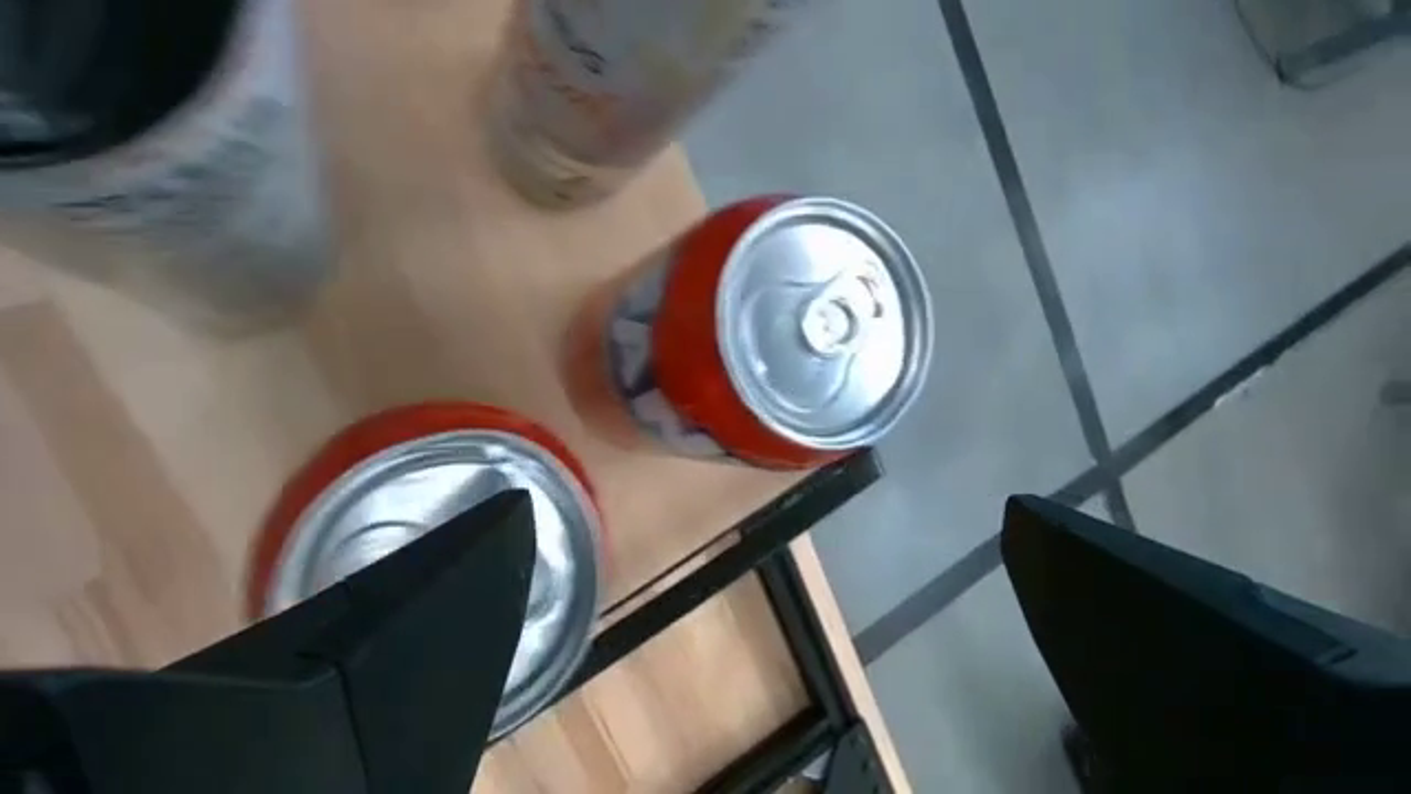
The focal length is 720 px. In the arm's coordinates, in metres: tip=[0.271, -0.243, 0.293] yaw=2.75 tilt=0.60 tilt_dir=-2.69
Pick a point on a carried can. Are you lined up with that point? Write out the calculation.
Carried can: at (746, 351)
Spot straight below the gripper: (562, 480)
Error right in the image ≈ 0.010 m
Error up in the image ≈ 0.030 m
Image right, in the arm's axes = (cos(yaw), sin(yaw)) = (cos(2.75), sin(2.75)) = (-0.924, 0.382)
Image up, in the arm's axes = (-sin(yaw), cos(yaw)) = (-0.382, -0.924)
Move = error right * image right + error up * image up = 0.010 * (-0.924, 0.382) + 0.030 * (-0.382, -0.924) = (-0.021, -0.024) m
Goal = tip + move = (0.271, -0.243) + (-0.021, -0.024) = (0.250, -0.267) m
Length of the move = sqrt((-0.021)^2 + (-0.024)^2) = 0.032 m
Lined up (within 0.02 m)? 0.032 >= 0.02, so no
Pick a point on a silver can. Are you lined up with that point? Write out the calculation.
Silver can: at (192, 199)
Spot straight below the gripper: (562, 480)
Error right in the image ≈ -0.081 m
Error up in the image ≈ 0.042 m
Image right, in the arm's axes = (cos(yaw), sin(yaw)) = (cos(2.75), sin(2.75)) = (-0.924, 0.382)
Image up, in the arm's axes = (-sin(yaw), cos(yaw)) = (-0.382, -0.924)
Move = error right * image right + error up * image up = -0.081 * (-0.924, 0.382) + 0.042 * (-0.382, -0.924) = (0.059, -0.070) m
Goal = tip + move = (0.271, -0.243) + (0.059, -0.070) = (0.330, -0.313) m
Length of the move = sqrt(0.059^2 + (-0.070)^2) = 0.092 m
Lined up (within 0.02 m)? 0.092 >= 0.02, so no
